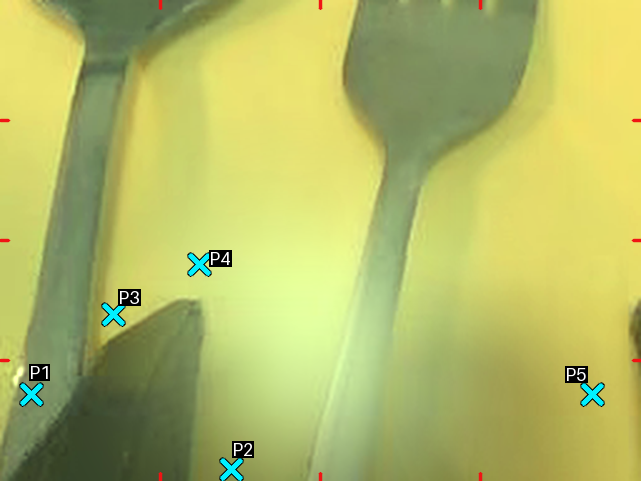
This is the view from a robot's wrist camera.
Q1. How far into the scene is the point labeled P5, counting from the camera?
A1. The point labeled P5 sits about 108 mm away.

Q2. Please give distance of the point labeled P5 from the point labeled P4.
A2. My estimate is 45 mm.

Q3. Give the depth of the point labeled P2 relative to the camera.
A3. Maybe 103 mm.

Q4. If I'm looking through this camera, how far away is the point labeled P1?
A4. The depth is 108 mm.

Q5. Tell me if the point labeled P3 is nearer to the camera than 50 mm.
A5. Nope

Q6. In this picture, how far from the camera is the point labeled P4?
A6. The camera is 114 mm from the point labeled P4.

